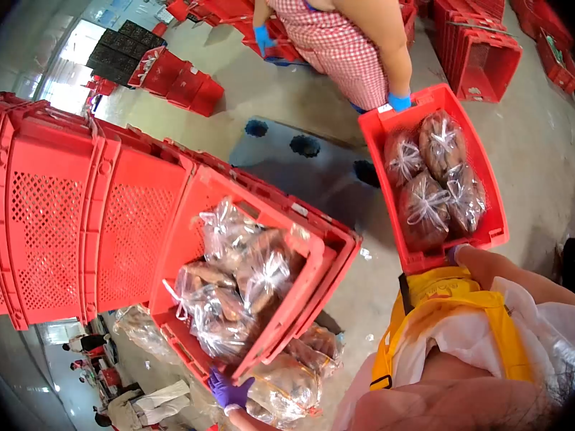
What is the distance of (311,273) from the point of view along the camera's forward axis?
0.45 meters

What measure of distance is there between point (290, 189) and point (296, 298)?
40.72 inches

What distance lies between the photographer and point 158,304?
70.7cm

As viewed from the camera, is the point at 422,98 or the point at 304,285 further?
the point at 422,98

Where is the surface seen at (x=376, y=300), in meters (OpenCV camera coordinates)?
(0.617, 0.586, 1.362)

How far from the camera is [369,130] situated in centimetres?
81.2

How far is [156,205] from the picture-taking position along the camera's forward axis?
0.58m

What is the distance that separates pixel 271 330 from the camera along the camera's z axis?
0.46 m

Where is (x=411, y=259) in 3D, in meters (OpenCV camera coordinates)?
(0.440, 0.157, 0.684)

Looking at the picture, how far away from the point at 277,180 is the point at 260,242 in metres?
0.94

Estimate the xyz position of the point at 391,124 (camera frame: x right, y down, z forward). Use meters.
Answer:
(0.438, -0.386, 0.801)

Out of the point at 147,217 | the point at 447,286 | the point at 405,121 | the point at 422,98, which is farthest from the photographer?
the point at 405,121

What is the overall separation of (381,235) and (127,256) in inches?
53.73

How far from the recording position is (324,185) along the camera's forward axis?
53.63 inches

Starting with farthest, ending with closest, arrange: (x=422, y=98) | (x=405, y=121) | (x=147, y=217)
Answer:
(x=405, y=121) → (x=422, y=98) → (x=147, y=217)

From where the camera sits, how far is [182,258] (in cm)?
71.5

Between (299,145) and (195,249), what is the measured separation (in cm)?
108.5

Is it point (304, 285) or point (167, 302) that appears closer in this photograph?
point (304, 285)

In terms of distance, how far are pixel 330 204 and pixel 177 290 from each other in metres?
0.99

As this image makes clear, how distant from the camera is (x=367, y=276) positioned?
54.85 inches

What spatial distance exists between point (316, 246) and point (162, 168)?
49.7 cm

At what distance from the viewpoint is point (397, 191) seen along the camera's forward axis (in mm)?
841
